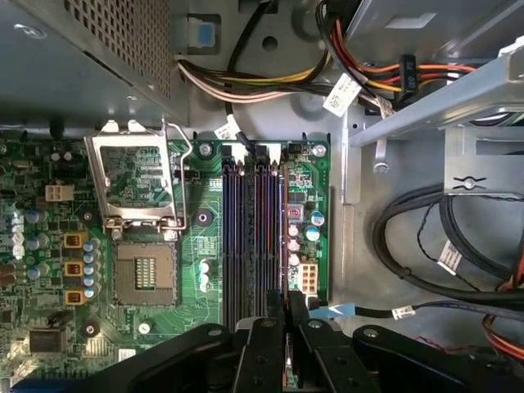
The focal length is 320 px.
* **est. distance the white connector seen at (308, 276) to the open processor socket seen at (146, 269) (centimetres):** 10.4
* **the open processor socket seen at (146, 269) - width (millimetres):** 39
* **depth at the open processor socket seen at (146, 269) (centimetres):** 20.8
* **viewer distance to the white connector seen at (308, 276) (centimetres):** 19.9
